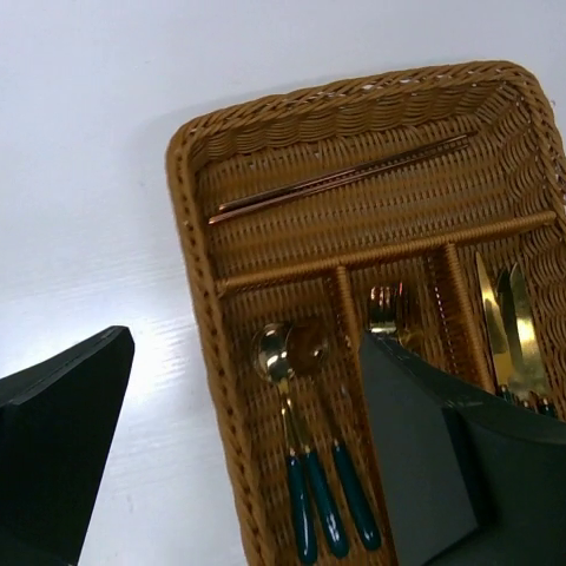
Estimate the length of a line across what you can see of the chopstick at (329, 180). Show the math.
True size ≈ 22.5 cm
Edge pixels: (215, 214), (468, 140)
Size in pixels = sqrt((468 - 215)^2 + (214 - 140)^2) = 264 px
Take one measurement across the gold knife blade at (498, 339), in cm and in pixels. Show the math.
True size ≈ 10.0 cm
Edge pixels: (485, 266), (507, 387)
Size in pixels = sqrt((507 - 485)^2 + (387 - 266)^2) = 123 px
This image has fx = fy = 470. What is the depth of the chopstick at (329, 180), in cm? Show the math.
Distance from the camera = focal length * true size / size in pixels = 470 * 22.5 / 264 = 40.1 cm
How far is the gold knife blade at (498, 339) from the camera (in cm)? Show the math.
Distance from the camera = focal length * true size / size in pixels = 470 * 10.0 / 123 = 38.2 cm
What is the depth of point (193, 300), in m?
0.320
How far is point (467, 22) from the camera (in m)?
0.417
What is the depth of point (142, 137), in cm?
38.8
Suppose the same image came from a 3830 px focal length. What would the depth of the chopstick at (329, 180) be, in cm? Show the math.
Distance from the camera = focal length * true size / size in pixels = 3830 * 22.5 / 264 = 326.4 cm
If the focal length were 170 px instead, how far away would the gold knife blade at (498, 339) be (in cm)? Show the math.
Distance from the camera = focal length * true size / size in pixels = 170 * 10.0 / 123 = 13.8 cm
